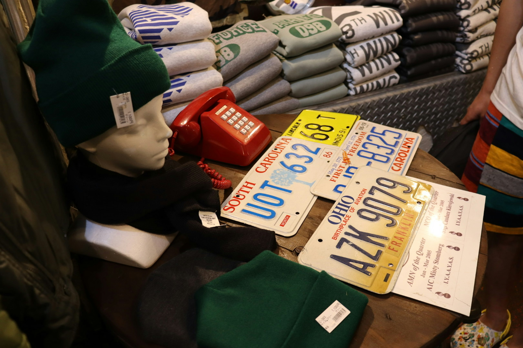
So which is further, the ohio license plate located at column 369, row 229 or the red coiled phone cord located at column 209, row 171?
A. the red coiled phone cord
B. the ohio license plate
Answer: A.
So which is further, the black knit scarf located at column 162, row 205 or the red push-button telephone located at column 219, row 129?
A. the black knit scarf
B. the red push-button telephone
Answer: B.
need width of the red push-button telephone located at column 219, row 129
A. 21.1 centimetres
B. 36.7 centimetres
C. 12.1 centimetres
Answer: A.
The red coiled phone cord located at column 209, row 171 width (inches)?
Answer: 0.5 inches.
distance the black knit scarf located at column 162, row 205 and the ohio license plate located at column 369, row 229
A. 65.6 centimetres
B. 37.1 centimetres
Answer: B.
